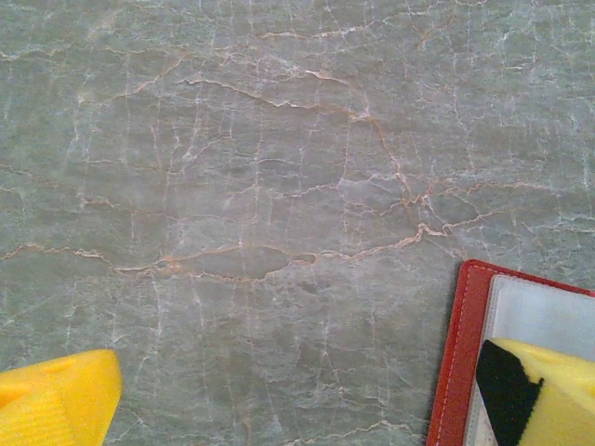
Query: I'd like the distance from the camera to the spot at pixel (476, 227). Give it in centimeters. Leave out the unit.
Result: 17.9
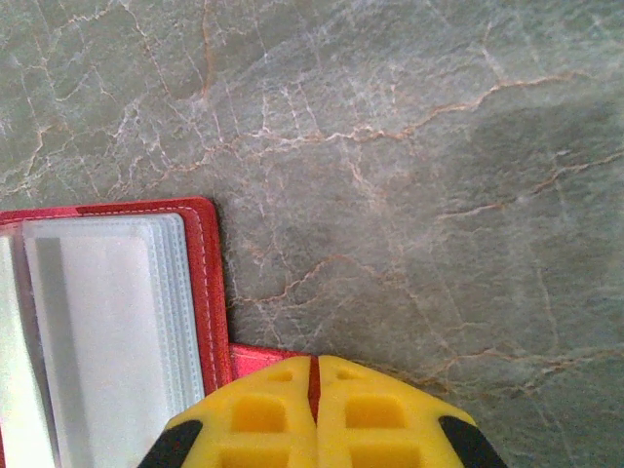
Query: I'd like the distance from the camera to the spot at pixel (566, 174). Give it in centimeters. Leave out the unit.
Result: 6.7
